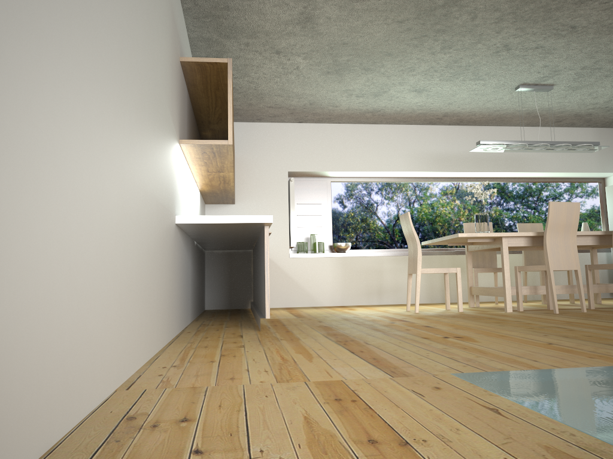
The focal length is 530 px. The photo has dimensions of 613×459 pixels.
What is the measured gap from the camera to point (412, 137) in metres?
7.33

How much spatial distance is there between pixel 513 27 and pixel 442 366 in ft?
11.4

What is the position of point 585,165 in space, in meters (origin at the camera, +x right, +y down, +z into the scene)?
(4.01, -0.69, 7.62)

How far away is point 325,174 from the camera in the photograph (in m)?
7.33

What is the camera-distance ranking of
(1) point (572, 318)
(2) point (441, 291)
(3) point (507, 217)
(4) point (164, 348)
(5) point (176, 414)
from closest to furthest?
(5) point (176, 414) → (4) point (164, 348) → (1) point (572, 318) → (2) point (441, 291) → (3) point (507, 217)

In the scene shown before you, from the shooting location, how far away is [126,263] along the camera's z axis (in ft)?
6.49

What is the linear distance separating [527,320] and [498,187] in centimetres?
404

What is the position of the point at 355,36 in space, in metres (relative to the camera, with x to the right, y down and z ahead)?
(0.43, -1.54, 4.63)

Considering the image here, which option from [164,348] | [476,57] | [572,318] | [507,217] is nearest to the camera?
[164,348]

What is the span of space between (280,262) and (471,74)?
3224 millimetres

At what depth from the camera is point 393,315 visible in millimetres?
4942

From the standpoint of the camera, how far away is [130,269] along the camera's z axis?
6.77ft

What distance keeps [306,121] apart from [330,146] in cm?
47

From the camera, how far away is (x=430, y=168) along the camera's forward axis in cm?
731

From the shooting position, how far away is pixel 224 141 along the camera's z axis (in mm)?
3866

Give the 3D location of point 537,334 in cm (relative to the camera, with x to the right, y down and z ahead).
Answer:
(138, 72, 317)

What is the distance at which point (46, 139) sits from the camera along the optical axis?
3.82 feet

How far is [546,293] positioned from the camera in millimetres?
5329

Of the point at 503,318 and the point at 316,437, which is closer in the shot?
the point at 316,437

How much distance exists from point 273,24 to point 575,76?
3.42 meters

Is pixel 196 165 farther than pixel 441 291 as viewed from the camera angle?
No

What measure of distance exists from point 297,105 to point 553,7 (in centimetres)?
305

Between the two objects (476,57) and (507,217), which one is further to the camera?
(507,217)
